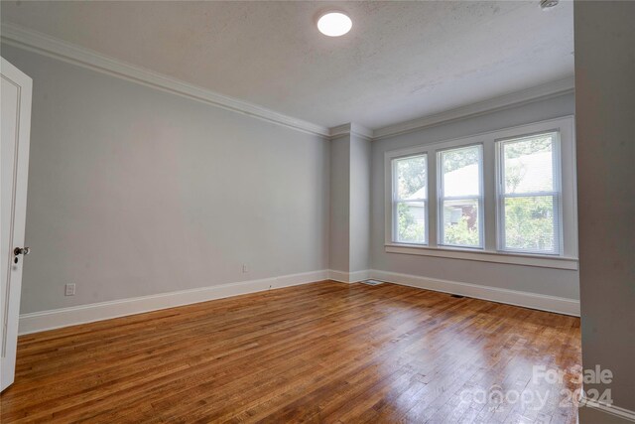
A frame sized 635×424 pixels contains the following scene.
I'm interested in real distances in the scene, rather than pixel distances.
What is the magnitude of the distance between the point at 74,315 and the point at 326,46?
3800 millimetres

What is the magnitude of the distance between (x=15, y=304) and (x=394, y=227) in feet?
16.2

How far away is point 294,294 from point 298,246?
95 centimetres

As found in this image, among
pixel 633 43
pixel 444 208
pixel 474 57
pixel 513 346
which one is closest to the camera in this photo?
pixel 633 43

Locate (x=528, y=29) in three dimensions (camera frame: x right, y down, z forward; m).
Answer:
(1.95, -1.69, 2.68)

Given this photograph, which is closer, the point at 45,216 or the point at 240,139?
the point at 45,216

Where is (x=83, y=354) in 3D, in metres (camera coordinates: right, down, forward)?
(-1.92, 1.18, 2.39)

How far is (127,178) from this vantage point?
133 inches

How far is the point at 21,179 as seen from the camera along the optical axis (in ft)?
6.64

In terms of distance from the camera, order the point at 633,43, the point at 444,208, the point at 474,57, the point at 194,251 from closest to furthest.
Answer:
the point at 633,43
the point at 474,57
the point at 194,251
the point at 444,208

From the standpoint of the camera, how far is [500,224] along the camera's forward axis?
13.6 feet

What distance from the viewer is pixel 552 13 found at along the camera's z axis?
2465 millimetres

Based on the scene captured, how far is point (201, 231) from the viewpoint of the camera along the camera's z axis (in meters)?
3.97

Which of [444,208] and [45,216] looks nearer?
[45,216]

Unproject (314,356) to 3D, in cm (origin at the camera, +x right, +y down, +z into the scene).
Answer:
(-3, 120, 240)

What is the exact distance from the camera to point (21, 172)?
202 centimetres

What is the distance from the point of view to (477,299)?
13.9 feet

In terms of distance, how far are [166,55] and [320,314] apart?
3.39 metres

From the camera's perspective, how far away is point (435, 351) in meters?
2.53

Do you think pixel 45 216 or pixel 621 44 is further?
pixel 45 216

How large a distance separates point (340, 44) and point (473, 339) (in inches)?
124

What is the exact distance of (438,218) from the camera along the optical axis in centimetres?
483

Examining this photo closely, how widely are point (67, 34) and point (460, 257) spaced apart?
550 centimetres
